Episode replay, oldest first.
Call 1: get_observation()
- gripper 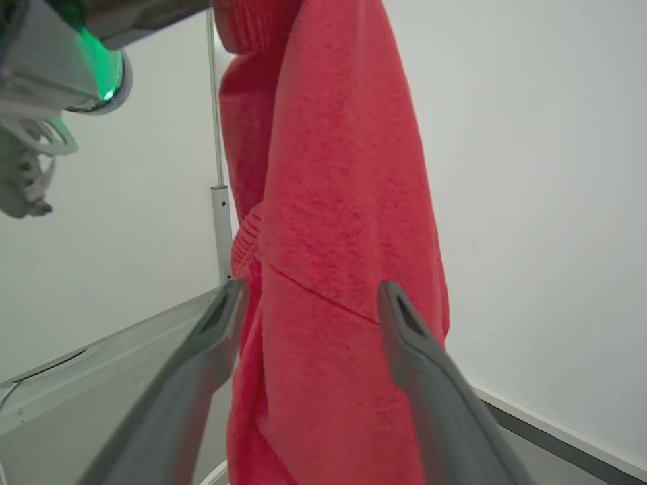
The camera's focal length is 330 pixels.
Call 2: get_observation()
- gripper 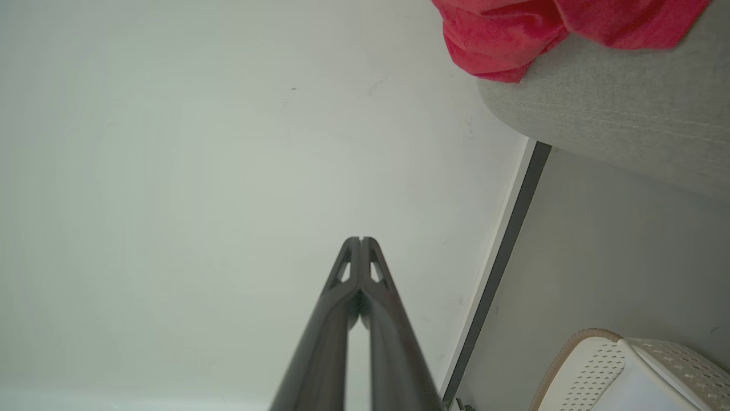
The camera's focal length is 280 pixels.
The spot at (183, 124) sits 57 centimetres from the camera.
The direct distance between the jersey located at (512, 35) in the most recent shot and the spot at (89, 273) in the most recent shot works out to 101 centimetres.
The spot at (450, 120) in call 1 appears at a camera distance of 59 centimetres.
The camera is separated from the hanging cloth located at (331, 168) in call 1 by 12 centimetres.
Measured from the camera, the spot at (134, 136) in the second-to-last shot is 67 centimetres away.
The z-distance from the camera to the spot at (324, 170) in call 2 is 63 centimetres.
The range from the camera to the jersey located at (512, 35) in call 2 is 19 centimetres.
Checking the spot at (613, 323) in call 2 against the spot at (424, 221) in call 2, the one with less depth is the spot at (613, 323) in call 2.
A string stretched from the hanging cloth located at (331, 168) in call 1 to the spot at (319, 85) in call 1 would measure 3 centimetres.
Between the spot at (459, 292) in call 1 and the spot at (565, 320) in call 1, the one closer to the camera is the spot at (565, 320) in call 1.
